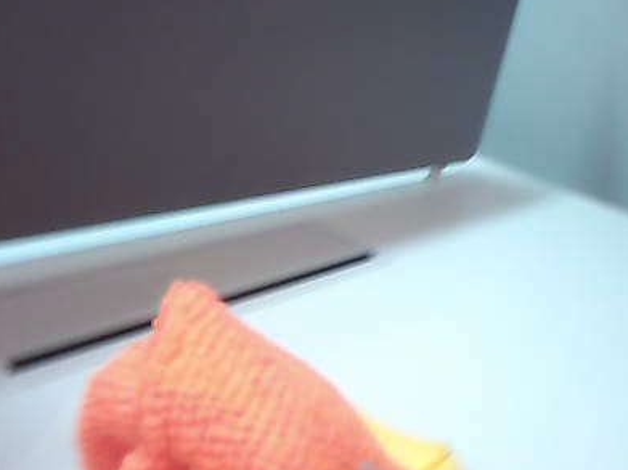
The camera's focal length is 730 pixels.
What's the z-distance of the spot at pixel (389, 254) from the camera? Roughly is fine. Close to 74 cm.
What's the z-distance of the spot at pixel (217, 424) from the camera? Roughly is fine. Close to 12 cm.
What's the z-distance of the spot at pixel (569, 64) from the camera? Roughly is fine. Close to 105 cm.
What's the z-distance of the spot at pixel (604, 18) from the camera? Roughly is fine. Close to 99 cm.
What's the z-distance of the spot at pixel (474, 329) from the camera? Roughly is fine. Close to 61 cm.
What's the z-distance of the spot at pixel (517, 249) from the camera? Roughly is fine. Close to 82 cm.
